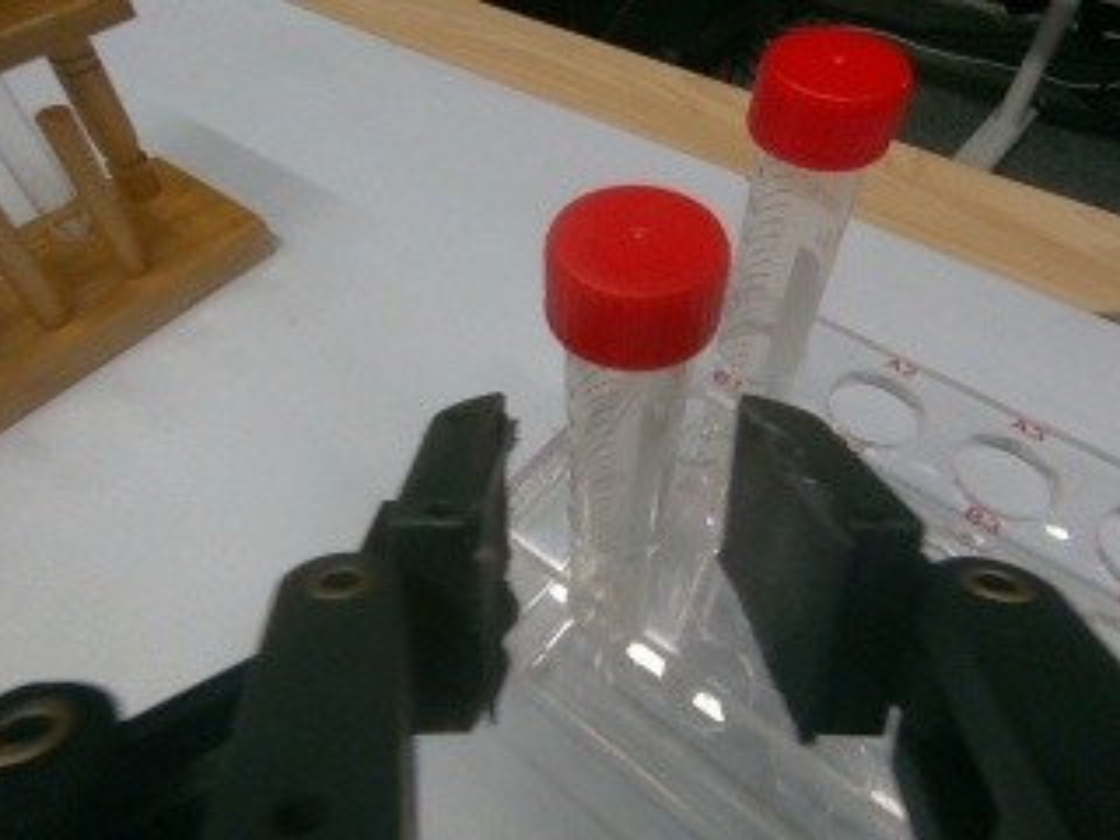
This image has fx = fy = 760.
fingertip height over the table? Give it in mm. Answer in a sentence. The fingertips are 87 millimeters off the table.
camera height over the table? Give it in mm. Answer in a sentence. The lens's height over the table is 179 millimeters.
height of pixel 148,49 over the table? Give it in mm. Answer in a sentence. Relative to the table, the height of pixel 148,49 is 0 millimeters.
